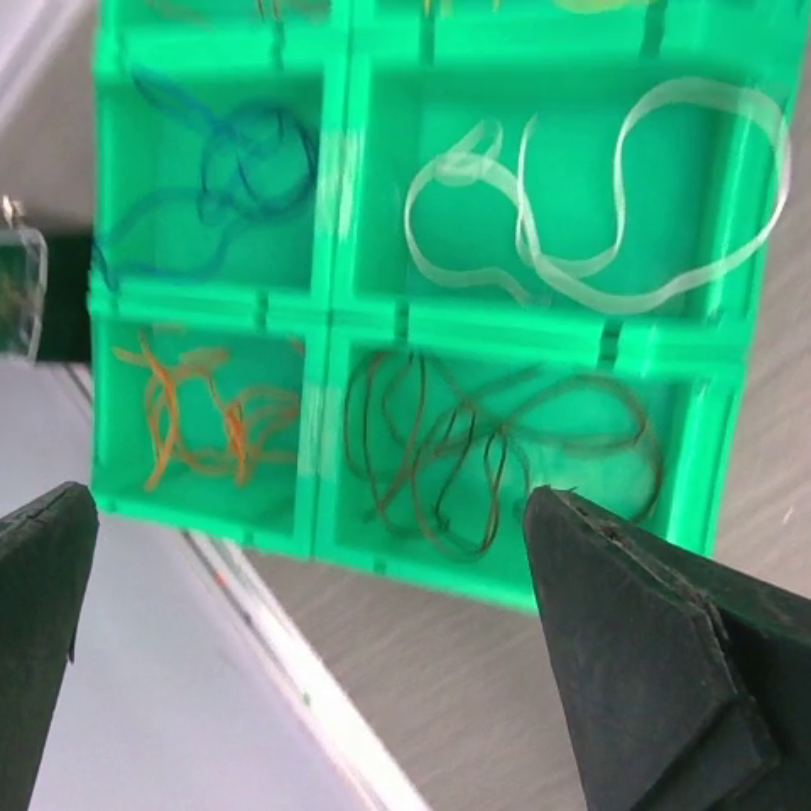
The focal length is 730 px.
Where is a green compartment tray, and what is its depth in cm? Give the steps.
Position in the image: (262, 97)
Opposite edges: (90, 304), (756, 304)
Size in the image = 756 - 90 = 666 px
Physical size ~ 32.3 cm
Distance = focal length * physical size / size in the image = 730 * 32.3 / 666 = 35.4 cm
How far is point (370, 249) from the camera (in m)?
0.35
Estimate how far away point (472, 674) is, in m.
0.42
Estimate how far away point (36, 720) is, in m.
0.12
